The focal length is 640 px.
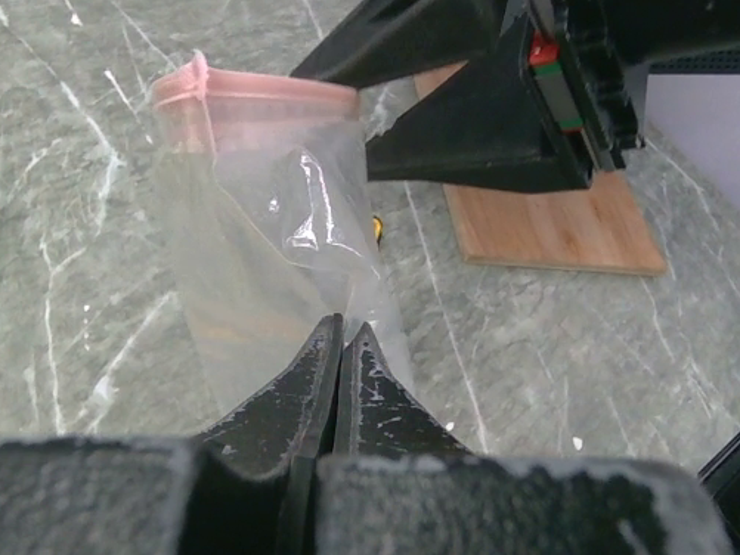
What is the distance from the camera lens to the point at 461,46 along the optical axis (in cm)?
16.9

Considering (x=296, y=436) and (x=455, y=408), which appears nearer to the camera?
(x=296, y=436)

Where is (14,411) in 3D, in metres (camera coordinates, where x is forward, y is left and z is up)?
(0.375, 0.208, -0.078)

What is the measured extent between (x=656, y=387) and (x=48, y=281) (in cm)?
48.5

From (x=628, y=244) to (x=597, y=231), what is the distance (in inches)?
1.41

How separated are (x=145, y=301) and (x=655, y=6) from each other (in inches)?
14.52

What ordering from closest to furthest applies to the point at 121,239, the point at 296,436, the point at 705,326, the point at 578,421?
the point at 296,436 < the point at 121,239 < the point at 578,421 < the point at 705,326

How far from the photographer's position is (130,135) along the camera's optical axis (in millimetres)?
518

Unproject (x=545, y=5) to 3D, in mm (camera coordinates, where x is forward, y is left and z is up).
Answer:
(160, -45, 70)

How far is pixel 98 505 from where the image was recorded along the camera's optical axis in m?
0.032

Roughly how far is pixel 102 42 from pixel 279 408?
1.895 feet

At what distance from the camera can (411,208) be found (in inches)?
22.53

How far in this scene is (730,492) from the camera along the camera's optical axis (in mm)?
499

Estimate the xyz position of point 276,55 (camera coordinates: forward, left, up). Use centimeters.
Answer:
(63.5, 9.4, 22.4)

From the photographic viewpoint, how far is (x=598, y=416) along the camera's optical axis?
509 millimetres

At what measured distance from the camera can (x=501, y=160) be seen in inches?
8.15

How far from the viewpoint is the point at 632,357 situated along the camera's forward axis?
557mm

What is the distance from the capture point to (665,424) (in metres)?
0.527

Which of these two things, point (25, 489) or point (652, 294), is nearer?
point (25, 489)

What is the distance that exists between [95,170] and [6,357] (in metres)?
0.164

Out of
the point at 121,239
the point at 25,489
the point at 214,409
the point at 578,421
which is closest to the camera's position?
the point at 25,489

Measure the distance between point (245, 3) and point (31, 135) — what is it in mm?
286

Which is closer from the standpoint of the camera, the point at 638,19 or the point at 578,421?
the point at 638,19
